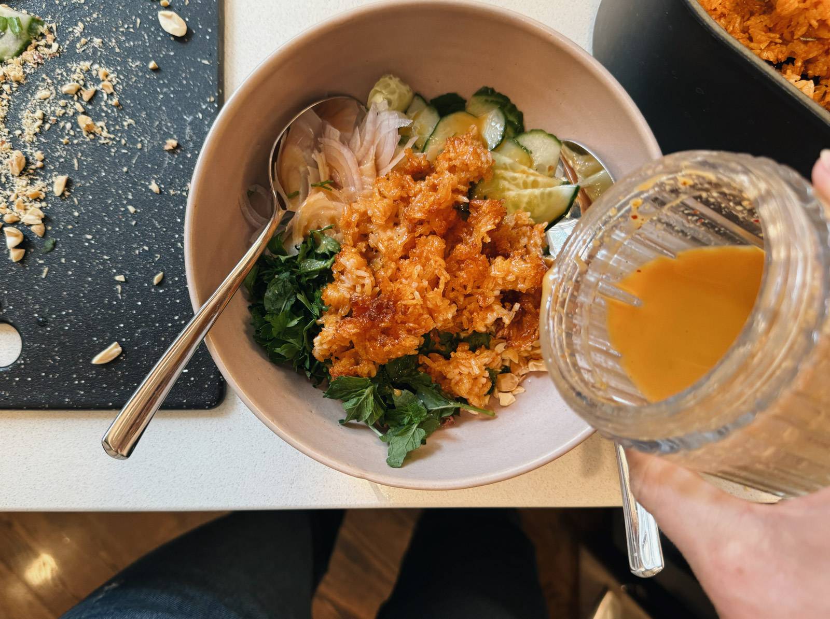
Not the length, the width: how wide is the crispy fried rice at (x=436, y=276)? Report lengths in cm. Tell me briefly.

I'd estimate 11.2 cm.

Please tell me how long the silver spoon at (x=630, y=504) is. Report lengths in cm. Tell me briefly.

23.7 cm, roughly.

